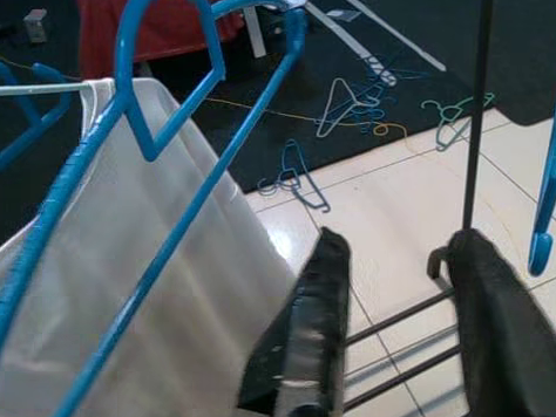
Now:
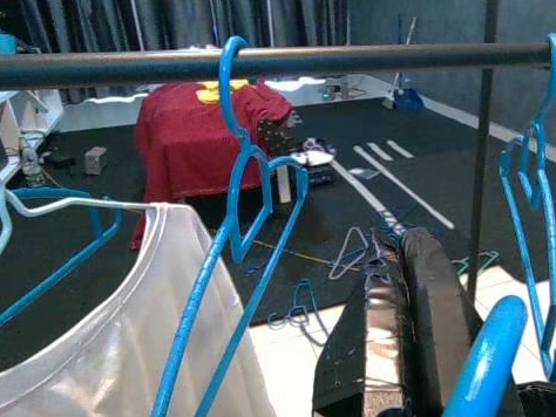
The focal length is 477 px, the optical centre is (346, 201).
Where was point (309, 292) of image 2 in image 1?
[297, 153]
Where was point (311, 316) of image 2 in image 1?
[302, 179]
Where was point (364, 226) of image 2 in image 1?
[349, 76]
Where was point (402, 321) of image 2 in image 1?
on the gripper
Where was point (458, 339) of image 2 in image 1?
on the gripper
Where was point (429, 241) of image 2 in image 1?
on the gripper
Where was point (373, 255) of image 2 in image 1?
on the gripper
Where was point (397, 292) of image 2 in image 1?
on the gripper
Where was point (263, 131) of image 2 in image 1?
out of view
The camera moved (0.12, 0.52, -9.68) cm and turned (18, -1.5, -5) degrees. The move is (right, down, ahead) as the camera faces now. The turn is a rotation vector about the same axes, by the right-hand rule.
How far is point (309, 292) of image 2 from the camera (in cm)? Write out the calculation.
Match in image 1: (297, 153)
Lens distortion: small
Without the rotation = (297, 153) rotated by (-18, 1.5, 5) degrees = (307, 301)
Disparity in y = 301 - 292 = 9 px, too small to triangulate
Estimated depth ≈ 143.2 cm
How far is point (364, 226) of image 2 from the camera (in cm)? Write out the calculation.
Match in image 1: (349, 76)
Lens distortion: small
Without the rotation = (349, 76) rotated by (-18, 1.5, 5) degrees = (365, 230)
Disparity in y = 230 - 226 = 4 px, too small to triangulate
Estimated depth ≈ 176.8 cm
